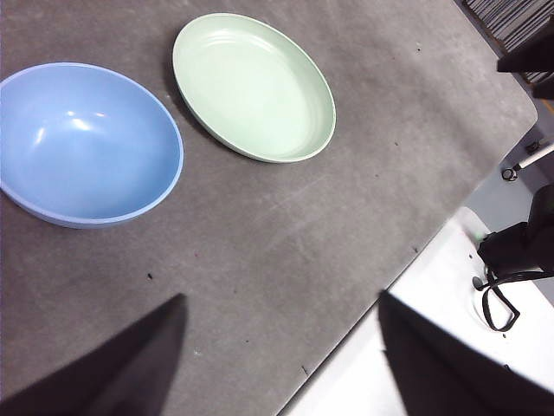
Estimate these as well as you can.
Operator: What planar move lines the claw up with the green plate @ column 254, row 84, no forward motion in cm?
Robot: Left: 3.6 centimetres, then up: 4.5 centimetres.
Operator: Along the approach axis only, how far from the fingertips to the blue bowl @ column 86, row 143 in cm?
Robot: About 22.7 centimetres.
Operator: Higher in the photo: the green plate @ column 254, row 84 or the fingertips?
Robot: The green plate @ column 254, row 84.
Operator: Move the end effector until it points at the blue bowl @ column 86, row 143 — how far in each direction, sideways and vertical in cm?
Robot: Left: 16.8 centimetres, then up: 0.6 centimetres.
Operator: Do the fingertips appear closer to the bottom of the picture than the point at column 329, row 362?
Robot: No.
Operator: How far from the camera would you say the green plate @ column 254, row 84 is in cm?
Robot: About 47.0 centimetres.
